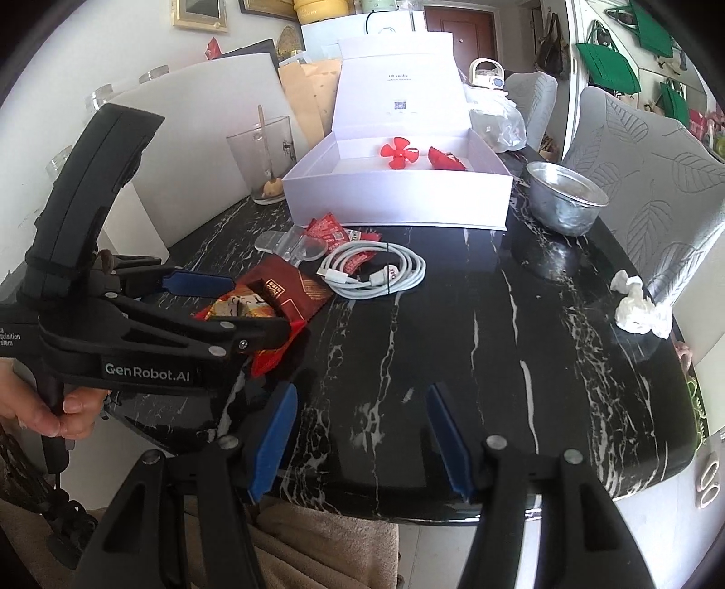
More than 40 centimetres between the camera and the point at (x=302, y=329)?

Nope

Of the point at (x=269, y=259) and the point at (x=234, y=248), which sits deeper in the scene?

The point at (x=234, y=248)

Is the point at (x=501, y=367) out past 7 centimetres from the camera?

Yep

